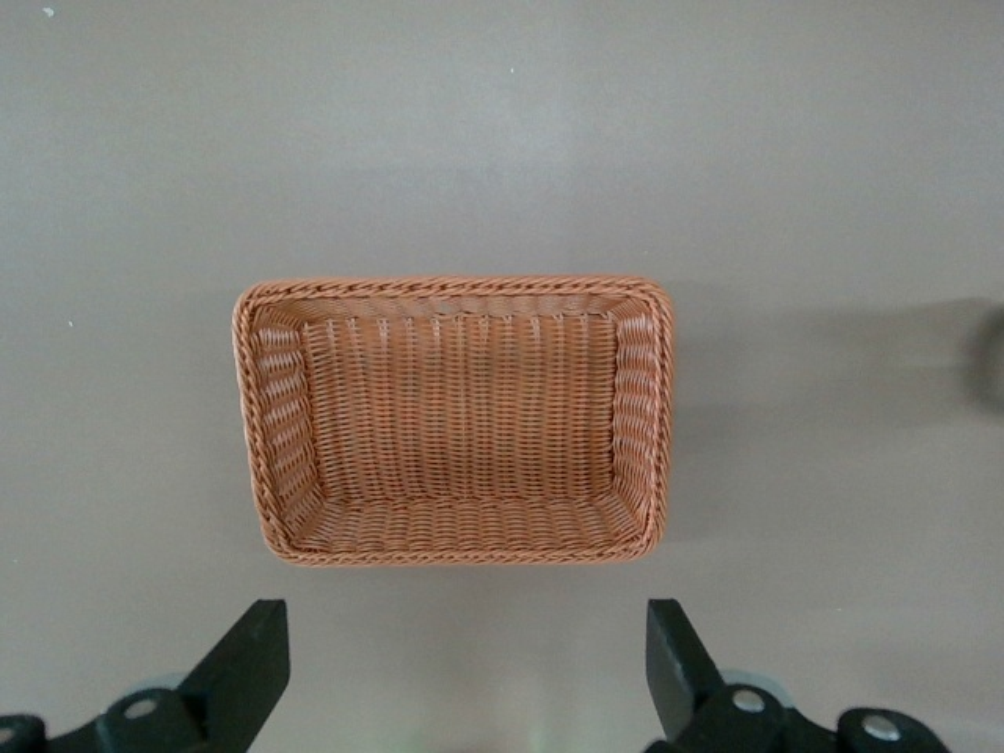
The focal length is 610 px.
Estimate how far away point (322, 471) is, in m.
0.558
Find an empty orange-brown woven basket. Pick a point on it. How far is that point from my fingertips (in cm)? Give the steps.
Where the fingertips would meet: at (468, 613), depth ≈ 16.4 cm
Empty orange-brown woven basket: at (455, 422), depth ≈ 54.8 cm
Ahead = object depth − fingertip depth = 54.8 − 16.4 = 38.4 cm
Right of the fingertips ≈ -3.6 cm
Down from the fingertips ≈ -2.7 cm
Straight-line distance = √(ahead² + right² + down²) = √(38.4² + (-3.6)² + (-2.7)²) = 38.7 cm
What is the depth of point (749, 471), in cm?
56.7
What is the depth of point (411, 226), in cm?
51.0
